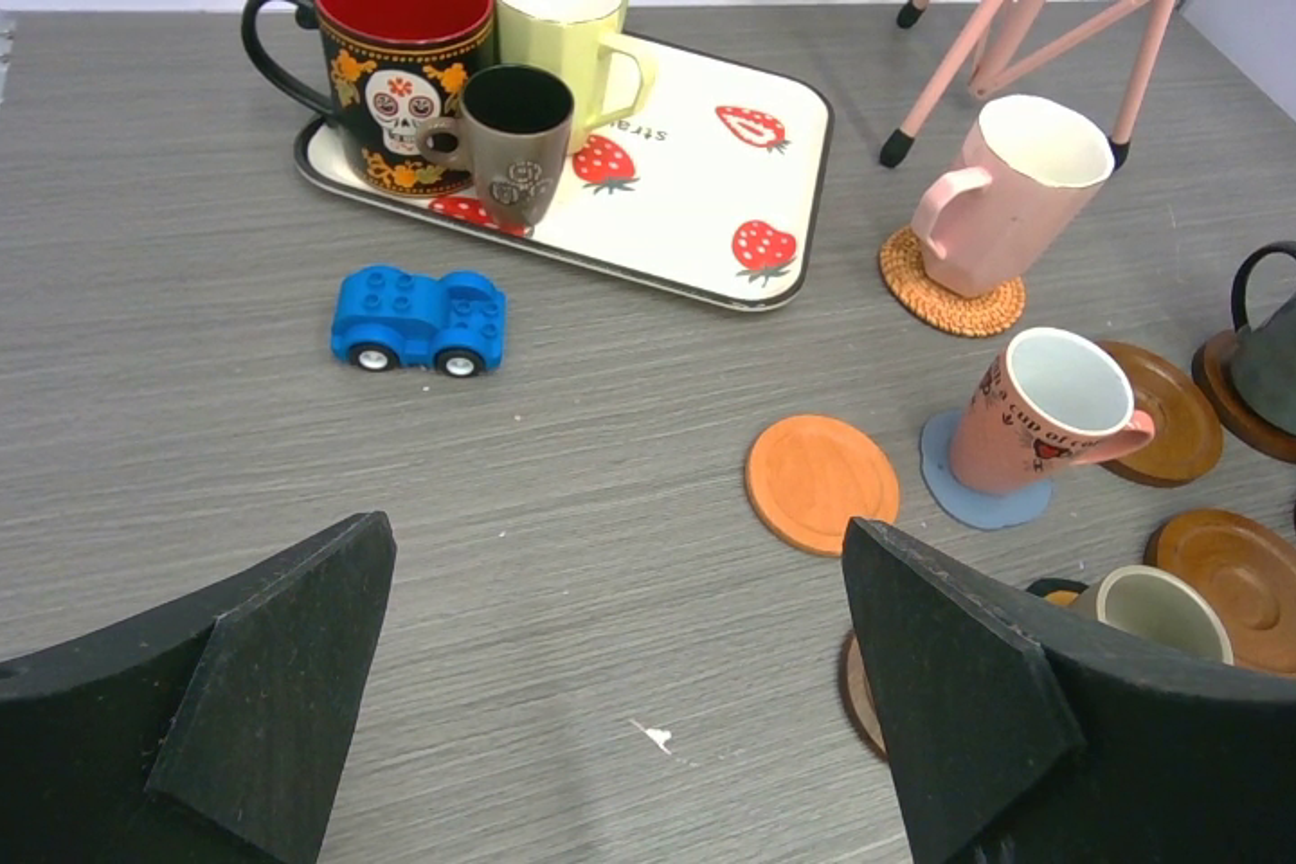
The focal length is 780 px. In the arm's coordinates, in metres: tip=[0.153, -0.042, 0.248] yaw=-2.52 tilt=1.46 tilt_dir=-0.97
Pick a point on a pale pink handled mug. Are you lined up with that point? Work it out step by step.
Pale pink handled mug: pixel (1066, 395)
Spot straight below the gripper: (547, 769)
Offset right in the image ≈ 0.268 m
Offset up in the image ≈ 0.182 m
Image right, in the arm's axes = (cos(yaw), sin(yaw)) = (cos(-2.52), sin(-2.52)) = (-0.813, -0.582)
Image up, in the arm's axes = (-sin(yaw), cos(yaw)) = (0.582, -0.813)
Move = offset right * image right + offset up * image up = 0.268 * (-0.813, -0.582) + 0.182 * (0.582, -0.813) = (-0.112, -0.304) m
New position = tip + move = (0.153, -0.042) + (-0.112, -0.304) = (0.041, -0.346) m
Length of the move = sqrt((-0.112)^2 + (-0.304)^2) = 0.324 m
Lined up (within 0.02 m)? 0.324 >= 0.02, so no
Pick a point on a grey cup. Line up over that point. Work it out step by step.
Grey cup: pixel (521, 94)
Spot straight below the gripper: (547, 769)
Offset right in the image ≈ -0.040 m
Offset up in the image ≈ 0.375 m
Image right, in the arm's axes = (cos(yaw), sin(yaw)) = (cos(-2.52), sin(-2.52)) = (-0.813, -0.582)
Image up, in the arm's axes = (-sin(yaw), cos(yaw)) = (0.582, -0.813)
Move = offset right * image right + offset up * image up = -0.040 * (-0.813, -0.582) + 0.375 * (0.582, -0.813) = (0.251, -0.282) m
New position = tip + move = (0.153, -0.042) + (0.251, -0.282) = (0.404, -0.324) m
Length of the move = sqrt(0.251^2 + (-0.282)^2) = 0.378 m
Lined up before moving (within 0.02 m)? 0.378 >= 0.02, so no
